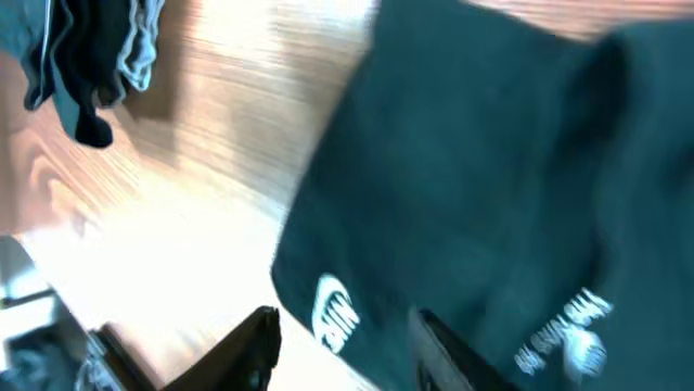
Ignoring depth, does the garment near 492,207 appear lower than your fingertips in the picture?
No.

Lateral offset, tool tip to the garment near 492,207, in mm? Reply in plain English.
In the left-right direction, the garment near 492,207 is displaced from the claw by 59 mm to the right.

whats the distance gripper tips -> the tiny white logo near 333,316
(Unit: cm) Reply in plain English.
Straight-line range from the fingertips to the tiny white logo near 333,316: 8.5 cm.

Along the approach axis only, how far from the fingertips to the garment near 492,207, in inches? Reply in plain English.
Measured along the approach axis, the fingertips are short of the garment near 492,207 by 2.1 in.

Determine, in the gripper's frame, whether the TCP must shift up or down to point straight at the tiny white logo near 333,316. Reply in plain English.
In the gripper frame, the vertical direction toward the tiny white logo near 333,316 is down.

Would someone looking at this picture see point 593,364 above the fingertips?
No.

